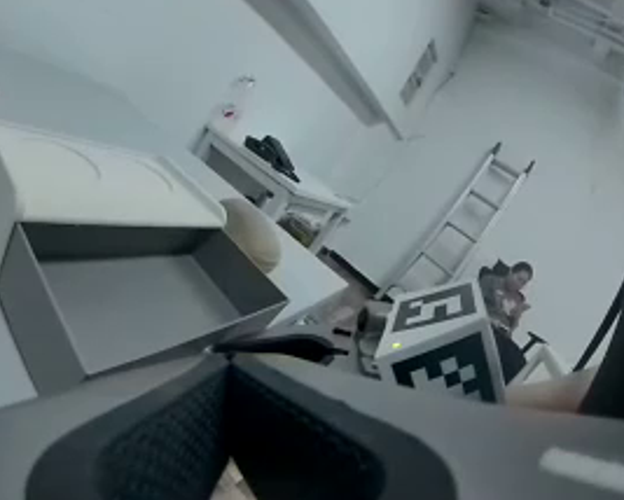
[request] What is the range offset of the surface at (440, 204) behind the surface at (99, 265)? (Unit: metres) No need to be exact.
[reply] 3.2 meters.
[request] How far away does the surface at (272, 120) sit from the point where this was shot? (Unit: metres) No need to be exact.
[reply] 1.9 meters.
[request] Which of the surface at (468, 66) or the surface at (47, 150) is the shorter distance from the camera?
[reply] The surface at (47, 150).
[request] How much distance separates the camera from the surface at (328, 78)? (Unit: metres) No need to be exact.
[reply] 2.0 meters.
